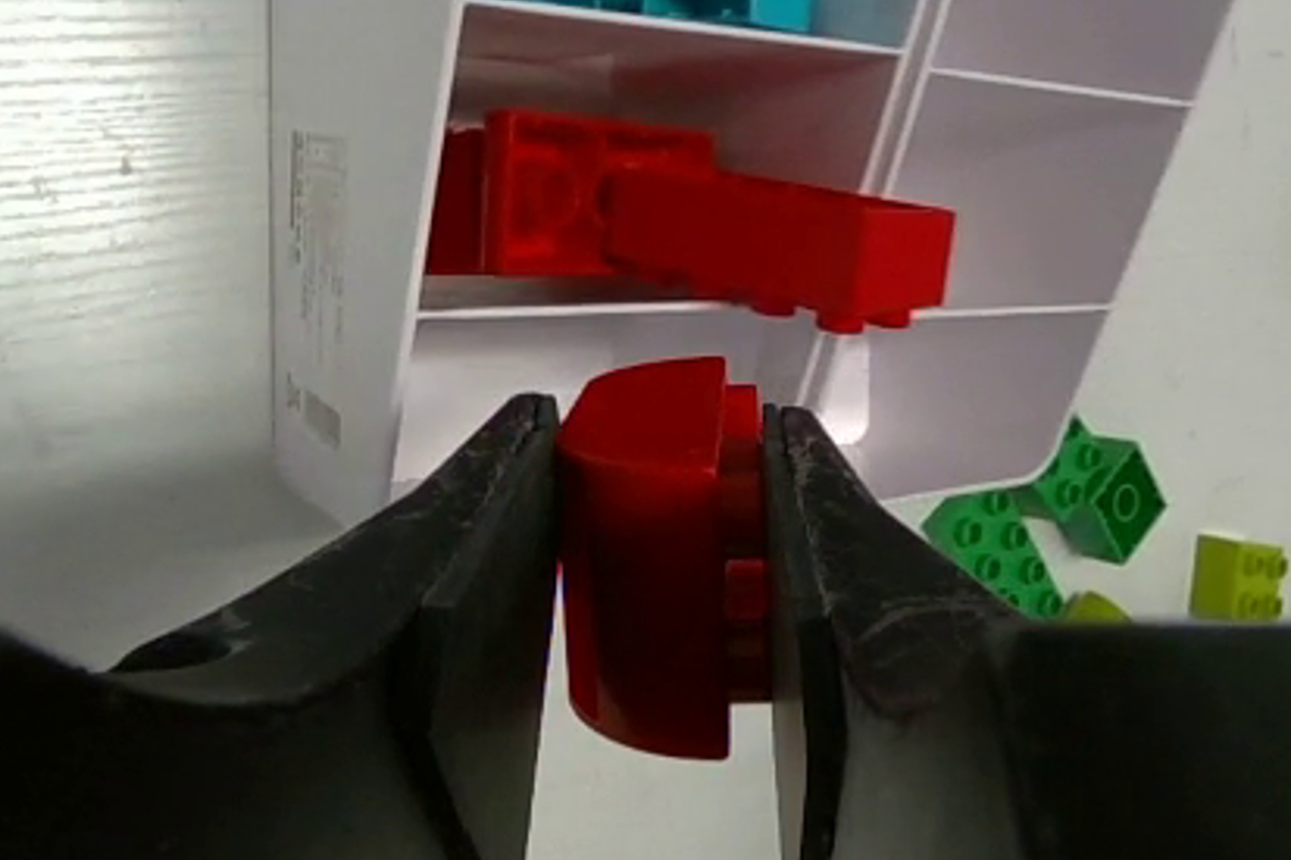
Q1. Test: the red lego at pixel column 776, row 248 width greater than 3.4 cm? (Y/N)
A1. N

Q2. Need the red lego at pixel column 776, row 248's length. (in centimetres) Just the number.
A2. 6.6

